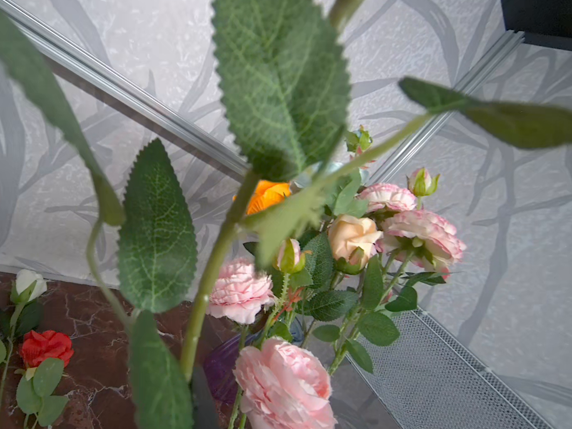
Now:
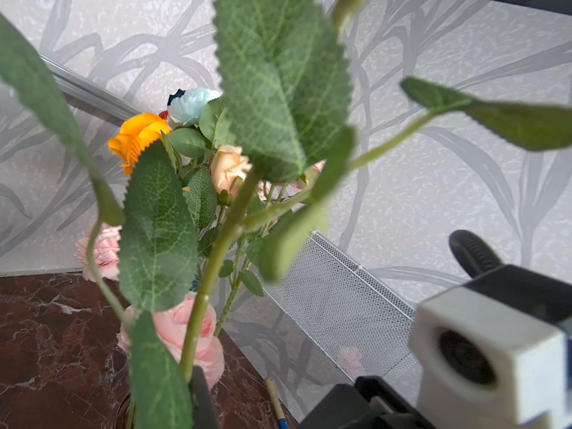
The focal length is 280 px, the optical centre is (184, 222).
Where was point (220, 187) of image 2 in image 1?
[337, 254]
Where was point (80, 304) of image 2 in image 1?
[164, 328]
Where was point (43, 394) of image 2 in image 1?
[129, 404]
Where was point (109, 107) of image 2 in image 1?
[224, 159]
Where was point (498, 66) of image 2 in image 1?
out of view
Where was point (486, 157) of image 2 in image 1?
out of view
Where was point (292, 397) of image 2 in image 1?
out of view
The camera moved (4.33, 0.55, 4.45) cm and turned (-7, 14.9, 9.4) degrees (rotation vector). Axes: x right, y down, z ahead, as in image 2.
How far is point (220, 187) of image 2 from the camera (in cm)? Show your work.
Same point in image 1: (337, 254)
Lens distortion: small
Without the rotation = (337, 254) rotated by (7, -14.9, -9.4) degrees = (253, 201)
Parallax in x = 253 - 220 = 33 px
Pixels from centre = 253 - 184 = 69 px
Depth = (focal length · move right - pixels from centre · move ahead) / parallax = (280 · 4.33 - 69 · 4.45) / 33 = (1212.4 - 307.05) / 33 = 905.35 / 33 = 27.4 cm
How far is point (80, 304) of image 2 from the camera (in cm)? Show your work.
Same point in image 1: (164, 328)
Lens distortion: small, but non-square pixels can throw off triangulation
Depth ≈ 61.8 cm
